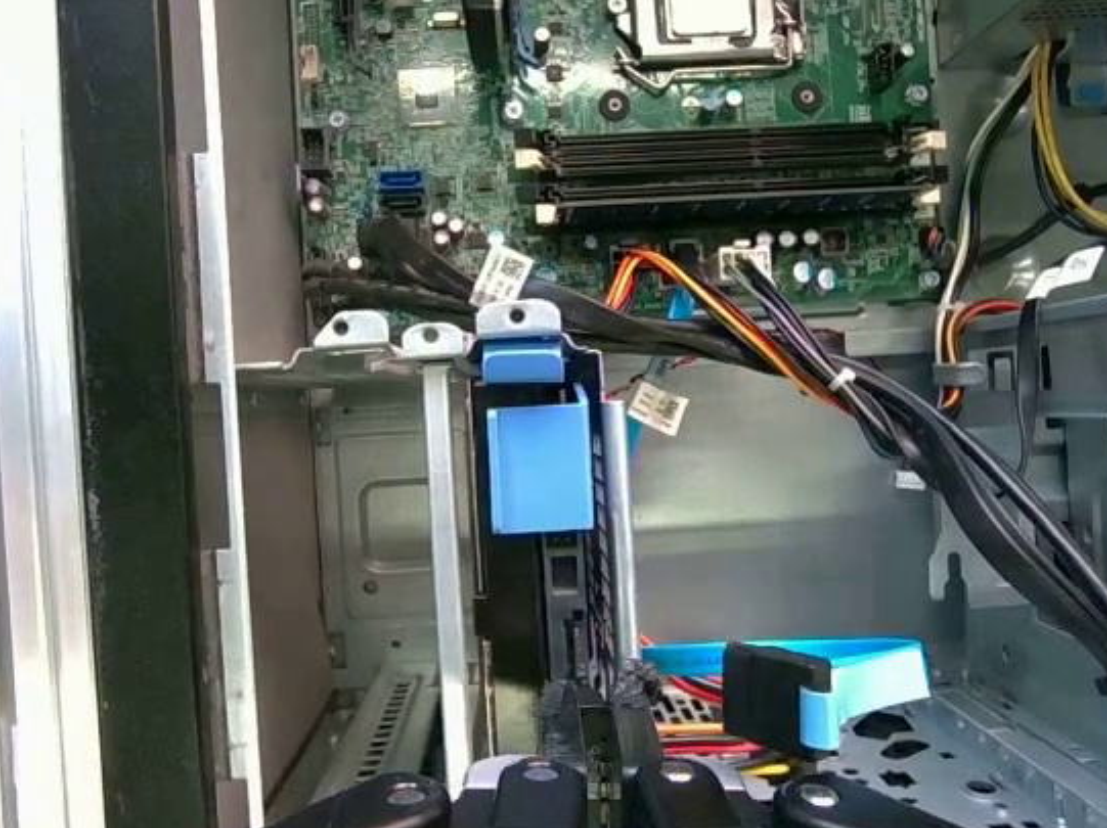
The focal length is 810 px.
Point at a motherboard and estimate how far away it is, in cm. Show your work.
Position in the image: (573, 82)
Edge pixels: (299, 105), (934, 105)
Apparent span = 934 − 299 = 635 px
Physical span ≈ 24.4 cm
Depth = focal length × physical span ÷ apparent span = 810 × 24.4 ÷ 635 = 31.1 cm
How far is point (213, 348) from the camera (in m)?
0.154
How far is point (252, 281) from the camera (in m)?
0.233
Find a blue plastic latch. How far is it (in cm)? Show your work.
Position in the image: (541, 461)
Edge pixels: (536, 406), (543, 532)
Apparent span = √((543 − 536)² + (532 − 406)²) = 126 px
Physical span ≈ 2.6 cm
Depth = focal length × physical span ÷ apparent span = 810 × 2.6 ÷ 126 = 16.7 cm
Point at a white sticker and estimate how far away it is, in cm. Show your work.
Position in the image: (659, 409)
Edge pixels: (633, 398), (682, 419)
Apparent span = √((682 − 633)² + (419 − 398)²) = 53 px
Physical span ≈ 1.8 cm
Depth = focal length × physical span ÷ apparent span = 810 × 1.8 ÷ 53 = 27.5 cm
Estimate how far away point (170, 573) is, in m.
0.147
